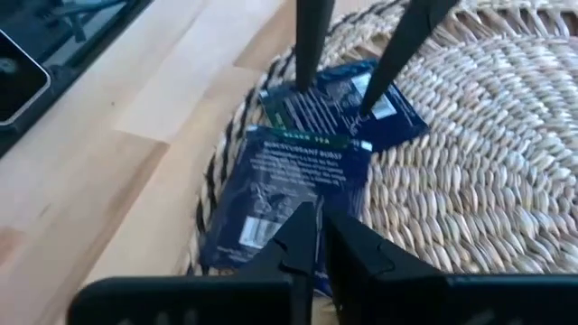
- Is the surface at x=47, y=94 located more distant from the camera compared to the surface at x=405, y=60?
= yes
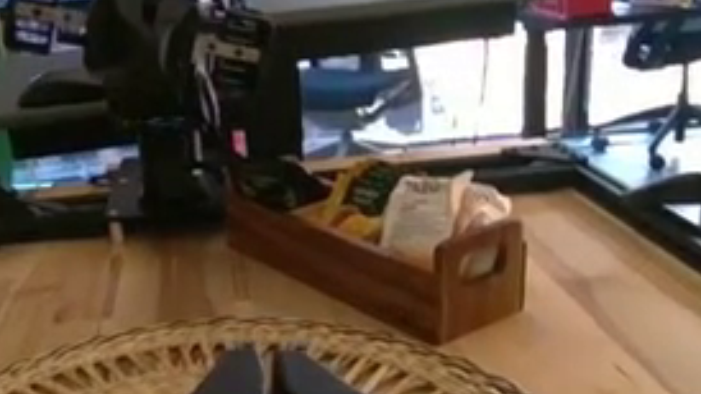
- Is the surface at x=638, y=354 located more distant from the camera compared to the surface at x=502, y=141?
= no
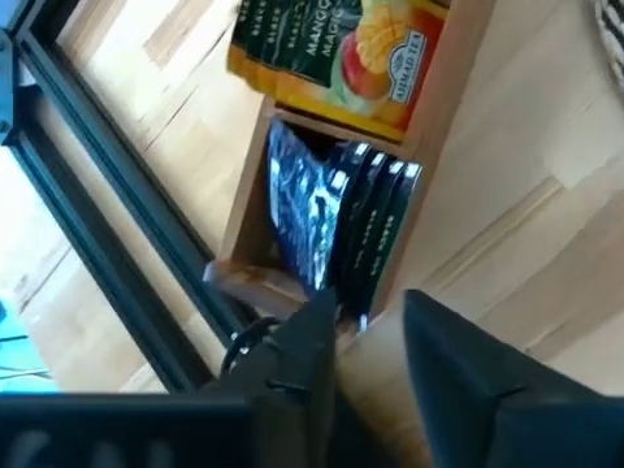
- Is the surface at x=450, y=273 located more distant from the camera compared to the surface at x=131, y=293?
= no
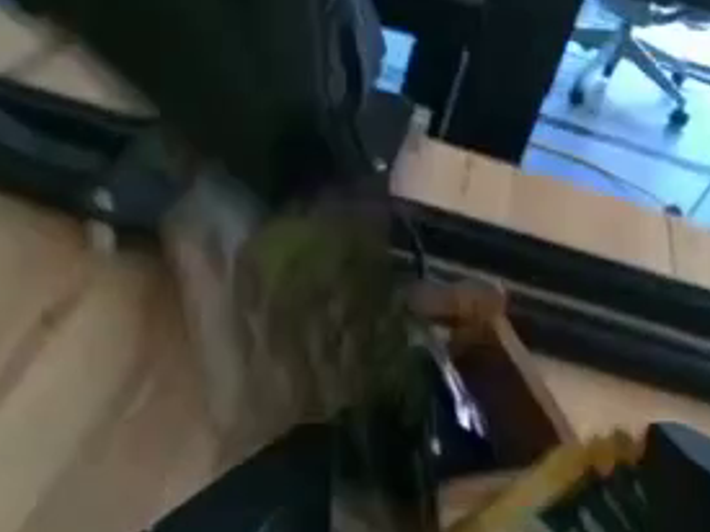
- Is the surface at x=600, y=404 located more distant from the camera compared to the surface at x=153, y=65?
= yes
